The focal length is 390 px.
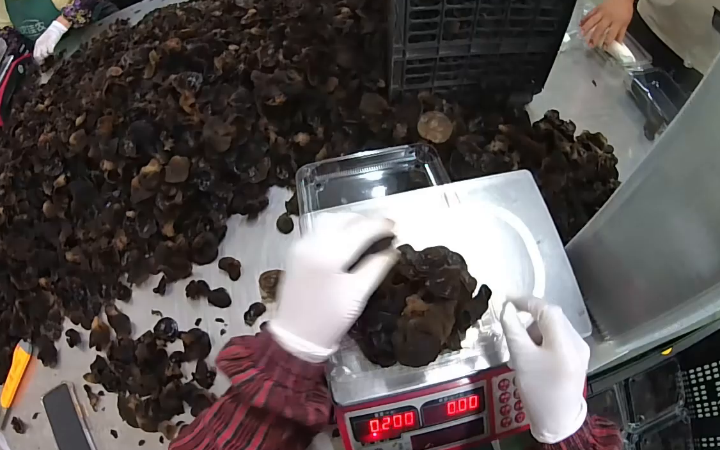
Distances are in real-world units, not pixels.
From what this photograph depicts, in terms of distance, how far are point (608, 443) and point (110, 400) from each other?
62.9cm

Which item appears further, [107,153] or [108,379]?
[107,153]

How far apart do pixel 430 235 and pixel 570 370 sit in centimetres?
21.0

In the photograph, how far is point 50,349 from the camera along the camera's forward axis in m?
0.49

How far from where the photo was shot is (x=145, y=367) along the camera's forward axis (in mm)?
465

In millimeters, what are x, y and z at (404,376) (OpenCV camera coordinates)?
(45, 151, 370)

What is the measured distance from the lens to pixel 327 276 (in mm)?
284

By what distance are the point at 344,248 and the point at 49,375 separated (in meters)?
0.58

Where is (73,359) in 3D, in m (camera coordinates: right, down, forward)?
(-0.481, 0.220, 0.501)

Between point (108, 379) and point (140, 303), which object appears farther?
point (140, 303)

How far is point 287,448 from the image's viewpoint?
12.74 inches

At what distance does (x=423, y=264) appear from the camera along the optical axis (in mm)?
369

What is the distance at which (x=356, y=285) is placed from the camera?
29.5cm

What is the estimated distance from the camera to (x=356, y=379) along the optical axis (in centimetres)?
36.7

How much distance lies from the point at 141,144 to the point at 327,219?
0.42 m

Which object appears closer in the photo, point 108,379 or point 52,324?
point 108,379

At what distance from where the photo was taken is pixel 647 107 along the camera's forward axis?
0.64 meters

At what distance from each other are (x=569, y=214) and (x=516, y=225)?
149 millimetres

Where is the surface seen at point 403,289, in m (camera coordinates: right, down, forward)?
(0.042, 0.061, 0.371)

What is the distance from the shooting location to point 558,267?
41.4 cm

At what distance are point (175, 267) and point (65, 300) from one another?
0.23 meters
